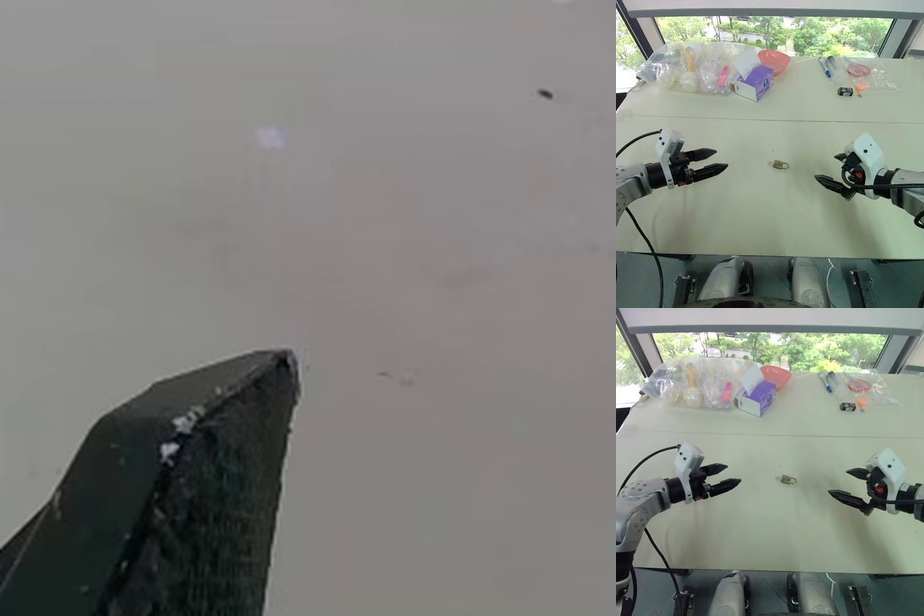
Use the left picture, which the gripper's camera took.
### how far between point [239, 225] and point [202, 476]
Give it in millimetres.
122 millimetres.

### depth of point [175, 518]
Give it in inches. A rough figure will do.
3 inches.

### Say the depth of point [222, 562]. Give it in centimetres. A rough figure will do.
8 centimetres.

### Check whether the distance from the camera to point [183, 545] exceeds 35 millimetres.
Yes.

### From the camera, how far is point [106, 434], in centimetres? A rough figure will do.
8 centimetres.

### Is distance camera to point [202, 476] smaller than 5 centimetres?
No.

